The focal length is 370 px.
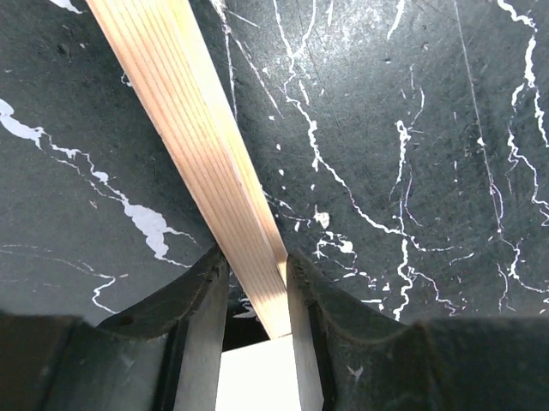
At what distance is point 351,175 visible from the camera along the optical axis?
0.477 feet

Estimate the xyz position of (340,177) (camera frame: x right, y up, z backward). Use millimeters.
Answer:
(26, 11, -145)

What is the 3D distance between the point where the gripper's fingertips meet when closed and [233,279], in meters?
0.024

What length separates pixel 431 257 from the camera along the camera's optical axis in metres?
0.185

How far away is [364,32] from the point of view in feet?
0.374

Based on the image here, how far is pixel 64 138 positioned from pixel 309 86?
0.079 m

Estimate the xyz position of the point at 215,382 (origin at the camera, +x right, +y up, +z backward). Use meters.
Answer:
(-0.017, -0.052, -0.108)

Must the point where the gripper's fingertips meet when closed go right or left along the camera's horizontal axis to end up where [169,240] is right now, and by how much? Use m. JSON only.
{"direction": "left", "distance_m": 0.034}

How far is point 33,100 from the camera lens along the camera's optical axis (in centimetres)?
10.4

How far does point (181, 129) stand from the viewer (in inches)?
4.02

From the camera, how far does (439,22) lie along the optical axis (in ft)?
0.385

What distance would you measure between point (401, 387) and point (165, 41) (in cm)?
8.7

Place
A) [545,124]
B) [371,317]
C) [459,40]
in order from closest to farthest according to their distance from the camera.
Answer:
[371,317], [459,40], [545,124]

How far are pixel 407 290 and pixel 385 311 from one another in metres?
0.017

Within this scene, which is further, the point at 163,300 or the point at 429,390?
the point at 163,300

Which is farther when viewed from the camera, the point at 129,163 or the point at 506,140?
the point at 506,140

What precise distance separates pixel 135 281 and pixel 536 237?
0.651ft

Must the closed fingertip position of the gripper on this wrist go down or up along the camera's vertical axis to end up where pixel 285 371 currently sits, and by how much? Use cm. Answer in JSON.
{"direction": "down", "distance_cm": 7.1}

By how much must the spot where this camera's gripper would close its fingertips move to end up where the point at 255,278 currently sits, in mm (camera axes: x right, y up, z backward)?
(0, -9, 6)

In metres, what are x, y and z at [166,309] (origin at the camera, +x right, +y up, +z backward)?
(-0.024, -0.023, -0.082)

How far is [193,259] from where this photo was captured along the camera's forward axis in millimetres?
153

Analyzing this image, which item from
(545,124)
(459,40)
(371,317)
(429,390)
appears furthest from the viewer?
(545,124)

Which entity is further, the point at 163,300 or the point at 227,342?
the point at 227,342

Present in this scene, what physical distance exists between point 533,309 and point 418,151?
16.9 cm

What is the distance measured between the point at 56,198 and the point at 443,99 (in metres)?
0.140

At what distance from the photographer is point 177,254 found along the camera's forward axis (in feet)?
0.491

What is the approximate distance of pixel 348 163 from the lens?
141 mm
